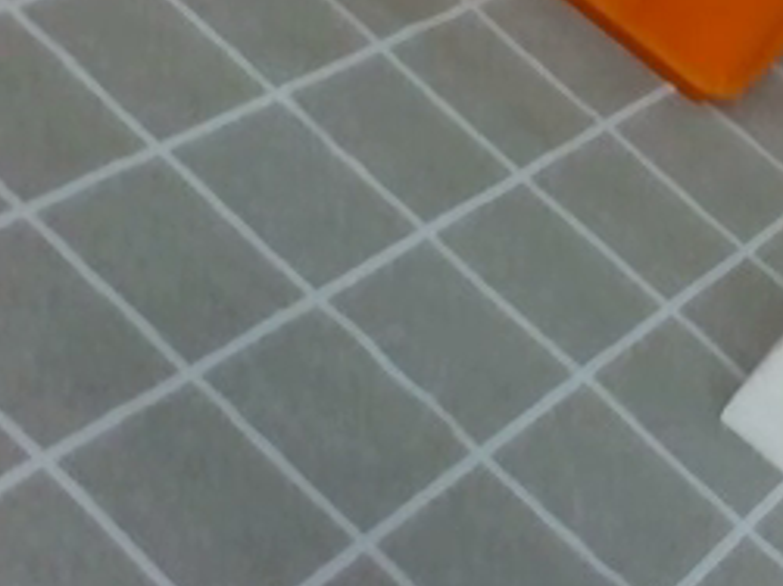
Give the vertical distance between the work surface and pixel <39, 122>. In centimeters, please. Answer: 0 centimetres
